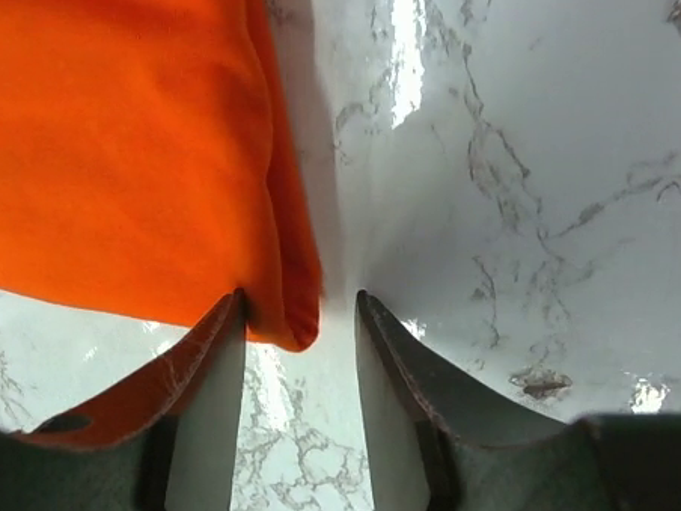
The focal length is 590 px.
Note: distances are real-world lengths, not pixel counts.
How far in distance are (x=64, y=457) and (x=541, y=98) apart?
96mm

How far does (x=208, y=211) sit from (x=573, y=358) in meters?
0.090

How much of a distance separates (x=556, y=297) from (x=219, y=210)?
78 millimetres

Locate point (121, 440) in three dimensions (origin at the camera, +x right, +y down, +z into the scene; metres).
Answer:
(-0.023, 0.019, 0.061)

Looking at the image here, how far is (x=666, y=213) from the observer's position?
10.8cm

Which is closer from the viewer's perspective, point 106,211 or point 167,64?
point 167,64

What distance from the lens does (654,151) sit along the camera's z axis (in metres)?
0.104

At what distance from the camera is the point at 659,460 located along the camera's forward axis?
0.034 metres

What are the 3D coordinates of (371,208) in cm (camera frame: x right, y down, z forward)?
(0.7, -1.1, 13.7)

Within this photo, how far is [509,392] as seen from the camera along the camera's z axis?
0.481ft

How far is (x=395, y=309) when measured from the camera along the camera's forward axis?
0.489 feet

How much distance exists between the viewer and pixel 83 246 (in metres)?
0.165

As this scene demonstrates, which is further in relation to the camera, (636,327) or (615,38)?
(636,327)

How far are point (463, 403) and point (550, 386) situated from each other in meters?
0.066

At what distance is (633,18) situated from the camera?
3.72 inches

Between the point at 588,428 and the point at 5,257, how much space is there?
0.616 feet

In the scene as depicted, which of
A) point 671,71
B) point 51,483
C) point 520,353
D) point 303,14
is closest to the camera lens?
point 51,483

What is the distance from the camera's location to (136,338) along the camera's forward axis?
0.213 meters

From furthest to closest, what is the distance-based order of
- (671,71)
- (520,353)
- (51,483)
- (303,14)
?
(520,353)
(303,14)
(671,71)
(51,483)

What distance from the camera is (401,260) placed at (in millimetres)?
140

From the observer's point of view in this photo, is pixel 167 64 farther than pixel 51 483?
Yes

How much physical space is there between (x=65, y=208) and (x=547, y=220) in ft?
0.412

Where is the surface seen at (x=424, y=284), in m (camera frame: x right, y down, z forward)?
(0.020, 0.007, 0.141)
